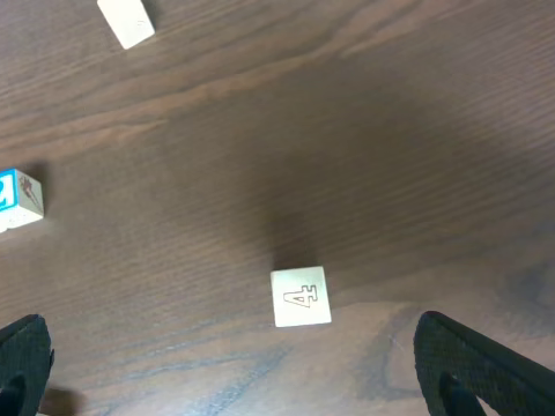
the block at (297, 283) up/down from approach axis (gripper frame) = down: 5.3 cm
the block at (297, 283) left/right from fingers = right: 3.8 cm
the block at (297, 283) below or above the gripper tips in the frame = above
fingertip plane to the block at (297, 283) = 9.9 cm
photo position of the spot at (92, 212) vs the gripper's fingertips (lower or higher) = higher
